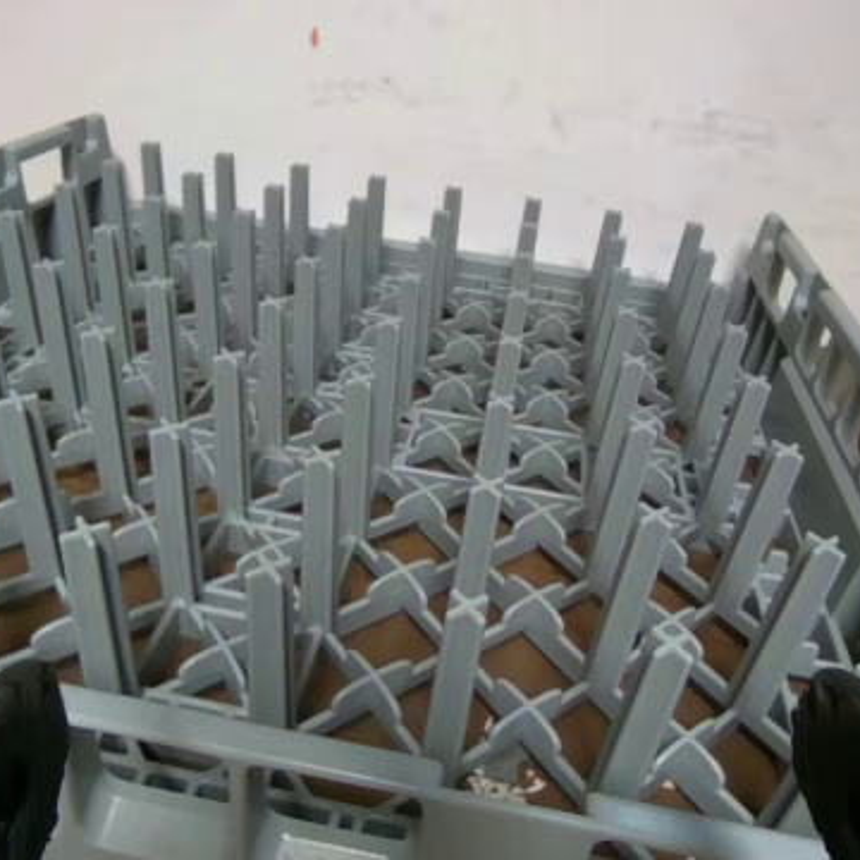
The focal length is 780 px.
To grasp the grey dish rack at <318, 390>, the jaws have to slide left.
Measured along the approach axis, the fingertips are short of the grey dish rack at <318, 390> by 33.3 cm.
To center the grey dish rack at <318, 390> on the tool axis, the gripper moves 6.4 cm to the left and 10.0 cm down.
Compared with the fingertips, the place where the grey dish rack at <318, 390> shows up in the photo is higher.
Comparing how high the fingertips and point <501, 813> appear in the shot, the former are higher.
